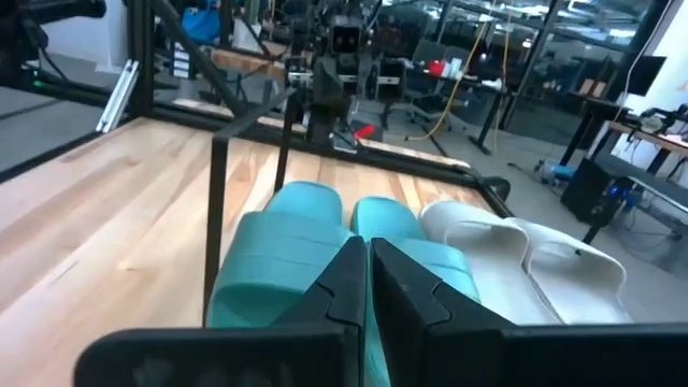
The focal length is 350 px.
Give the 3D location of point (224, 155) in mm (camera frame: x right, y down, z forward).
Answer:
(-77, -23, 229)

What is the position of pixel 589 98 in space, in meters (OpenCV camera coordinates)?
(2.518, -0.936, 3.515)

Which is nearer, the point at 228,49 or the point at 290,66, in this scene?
the point at 290,66

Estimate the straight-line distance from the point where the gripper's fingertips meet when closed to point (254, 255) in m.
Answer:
0.165

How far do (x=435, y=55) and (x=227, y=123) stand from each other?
3.958 metres

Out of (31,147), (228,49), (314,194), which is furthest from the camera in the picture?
(228,49)

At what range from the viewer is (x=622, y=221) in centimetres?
319.9

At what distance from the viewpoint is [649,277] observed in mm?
2486

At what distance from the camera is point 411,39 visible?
4.441m

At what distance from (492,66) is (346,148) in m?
4.450

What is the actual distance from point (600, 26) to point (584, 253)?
5.227m

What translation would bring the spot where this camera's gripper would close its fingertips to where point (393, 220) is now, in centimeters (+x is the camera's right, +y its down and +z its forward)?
(4.8, 1.5, 28.2)

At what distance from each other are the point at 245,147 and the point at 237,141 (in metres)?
0.033

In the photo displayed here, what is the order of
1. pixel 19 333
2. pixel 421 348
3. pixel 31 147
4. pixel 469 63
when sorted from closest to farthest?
pixel 421 348, pixel 19 333, pixel 31 147, pixel 469 63

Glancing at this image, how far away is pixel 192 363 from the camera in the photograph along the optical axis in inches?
1.37

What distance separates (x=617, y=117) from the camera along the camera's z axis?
343.2 cm

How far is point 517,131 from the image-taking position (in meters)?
4.764

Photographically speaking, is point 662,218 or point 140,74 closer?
point 140,74

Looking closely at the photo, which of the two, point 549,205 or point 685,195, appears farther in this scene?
point 549,205

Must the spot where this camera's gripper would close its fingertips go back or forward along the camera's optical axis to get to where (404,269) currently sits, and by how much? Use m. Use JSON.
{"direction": "back", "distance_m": 0.027}

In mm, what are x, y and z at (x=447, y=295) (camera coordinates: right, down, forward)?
(21, 21, 70)

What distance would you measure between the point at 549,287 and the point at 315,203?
256 mm

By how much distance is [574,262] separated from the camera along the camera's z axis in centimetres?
37.7

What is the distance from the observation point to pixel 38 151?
0.495m

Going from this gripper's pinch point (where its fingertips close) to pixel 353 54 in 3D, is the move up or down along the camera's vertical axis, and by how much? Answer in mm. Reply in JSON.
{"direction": "up", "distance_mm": 224}

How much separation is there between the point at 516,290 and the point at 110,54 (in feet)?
13.773

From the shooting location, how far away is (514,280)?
1.152 feet
